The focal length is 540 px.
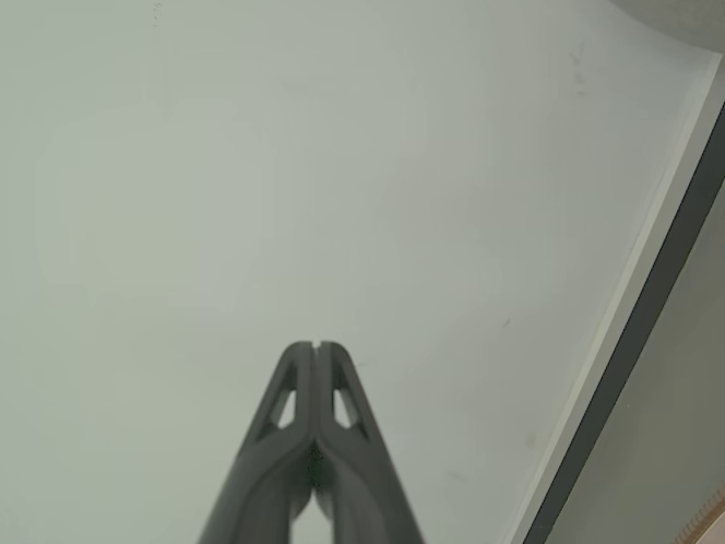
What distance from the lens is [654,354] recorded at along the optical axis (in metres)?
0.710

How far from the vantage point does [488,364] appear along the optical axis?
0.715m

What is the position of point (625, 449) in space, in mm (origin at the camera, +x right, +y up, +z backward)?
(365, -247, -741)

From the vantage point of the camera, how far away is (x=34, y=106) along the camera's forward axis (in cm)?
50.3

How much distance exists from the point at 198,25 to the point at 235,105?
75 millimetres

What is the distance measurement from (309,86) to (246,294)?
0.239m

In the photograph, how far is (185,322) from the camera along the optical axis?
0.626 metres

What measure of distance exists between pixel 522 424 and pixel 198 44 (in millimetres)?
638

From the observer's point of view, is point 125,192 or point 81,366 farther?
point 81,366

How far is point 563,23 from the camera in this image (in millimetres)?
540

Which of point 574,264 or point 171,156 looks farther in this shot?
point 574,264

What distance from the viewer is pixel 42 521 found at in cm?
74.1

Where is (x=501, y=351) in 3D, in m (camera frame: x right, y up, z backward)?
(0.182, -0.104, -0.708)

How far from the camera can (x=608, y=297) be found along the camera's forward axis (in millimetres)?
692

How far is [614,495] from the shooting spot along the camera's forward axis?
0.751 meters

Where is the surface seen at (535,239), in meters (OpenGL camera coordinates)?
(0.200, 0.037, -0.641)

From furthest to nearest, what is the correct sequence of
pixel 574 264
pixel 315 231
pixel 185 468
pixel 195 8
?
pixel 185 468 → pixel 574 264 → pixel 315 231 → pixel 195 8

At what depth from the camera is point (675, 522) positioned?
2.088 ft

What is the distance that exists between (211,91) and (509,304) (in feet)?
1.381

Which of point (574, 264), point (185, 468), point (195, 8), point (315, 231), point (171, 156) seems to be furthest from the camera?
point (185, 468)

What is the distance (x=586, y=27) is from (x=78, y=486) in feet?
2.790

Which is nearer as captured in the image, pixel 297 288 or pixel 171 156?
pixel 171 156

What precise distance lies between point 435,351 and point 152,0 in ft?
1.615
